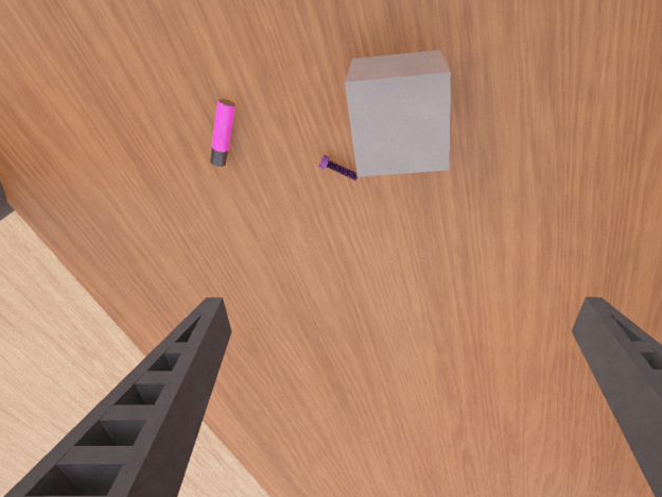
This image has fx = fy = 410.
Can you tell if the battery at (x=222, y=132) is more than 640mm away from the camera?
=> no
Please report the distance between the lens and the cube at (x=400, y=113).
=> 206mm
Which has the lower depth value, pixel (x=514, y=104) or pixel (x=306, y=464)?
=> pixel (x=514, y=104)
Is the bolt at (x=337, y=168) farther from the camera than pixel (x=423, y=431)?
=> no
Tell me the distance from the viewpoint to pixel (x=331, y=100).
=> 258mm
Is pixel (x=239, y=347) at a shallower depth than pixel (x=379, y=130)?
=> no
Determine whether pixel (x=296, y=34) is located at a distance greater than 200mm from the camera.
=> yes
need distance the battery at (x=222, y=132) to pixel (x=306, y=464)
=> 467mm
